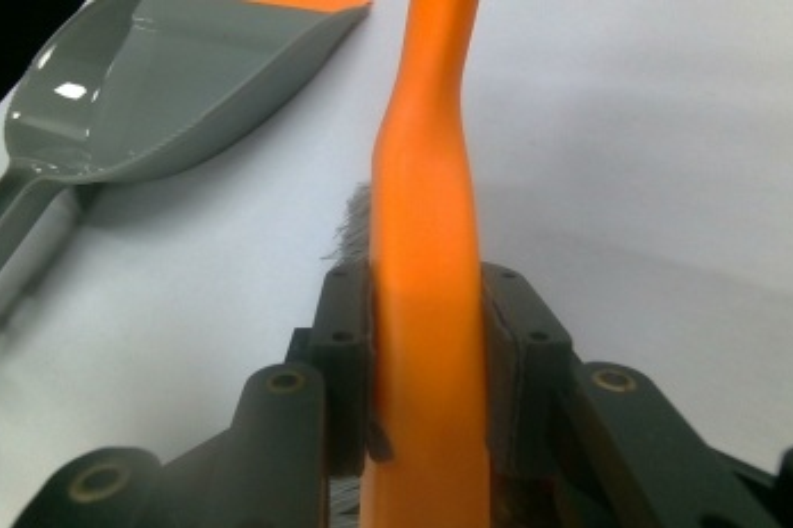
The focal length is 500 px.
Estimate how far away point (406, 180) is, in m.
0.087
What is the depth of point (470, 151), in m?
0.175
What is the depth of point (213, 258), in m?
0.203
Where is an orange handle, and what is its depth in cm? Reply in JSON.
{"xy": [427, 488], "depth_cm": 7.8}
